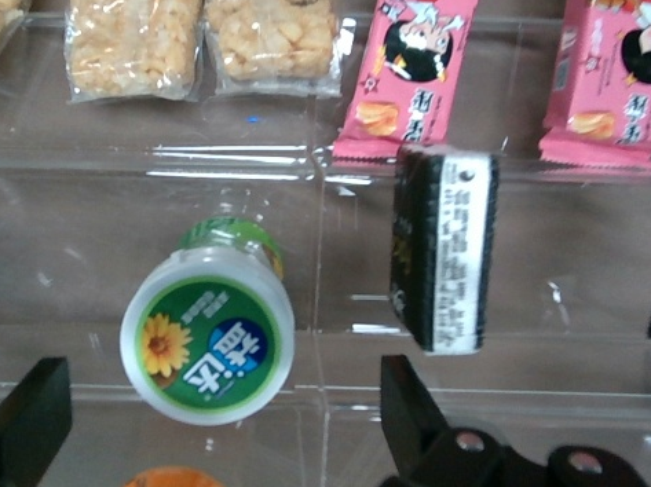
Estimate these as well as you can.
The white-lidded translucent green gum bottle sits 16.6cm from the camera.
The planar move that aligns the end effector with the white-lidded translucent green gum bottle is 0.8cm left and 0.6cm up.
